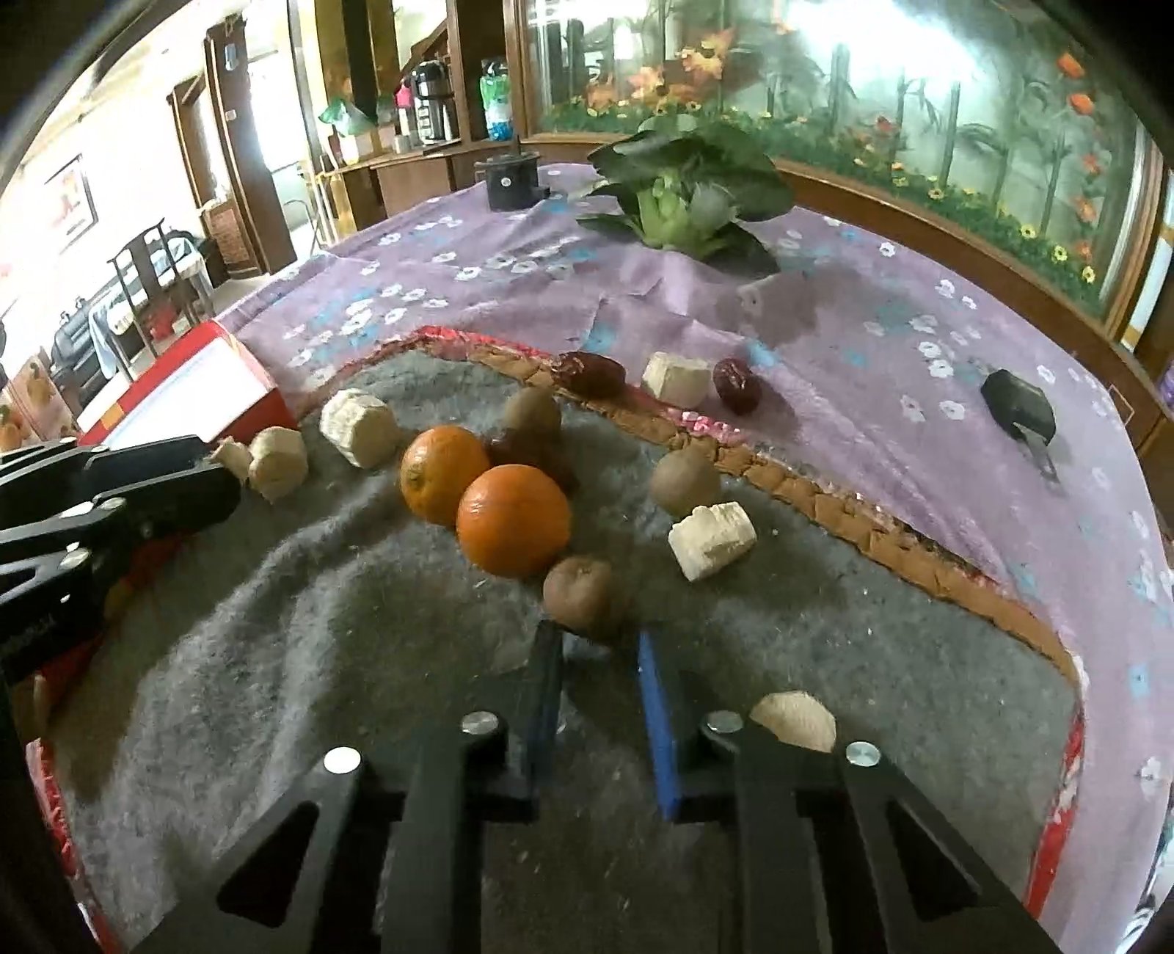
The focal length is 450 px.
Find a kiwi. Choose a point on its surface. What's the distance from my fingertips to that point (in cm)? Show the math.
Where the fingertips would meet: pixel (595, 646), depth: about 12.9 cm
Kiwi: pixel (682, 481), depth: about 13.7 cm
Ahead = object depth - fingertip depth = 13.7 - 12.9 = 0.8 cm
Right of the fingertips: about 2.7 cm
Down from the fingertips: about -4.9 cm
Distance = sqrt(ahead^2 + right^2 + down^2) = sqrt(0.8^2 + 2.7^2 + (-4.9)^2) = 5.7 cm
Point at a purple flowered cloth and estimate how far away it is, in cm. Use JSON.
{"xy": [874, 349], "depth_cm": 22.9}
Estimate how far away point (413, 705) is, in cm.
11.8
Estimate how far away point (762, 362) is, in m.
0.186
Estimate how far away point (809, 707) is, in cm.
10.2
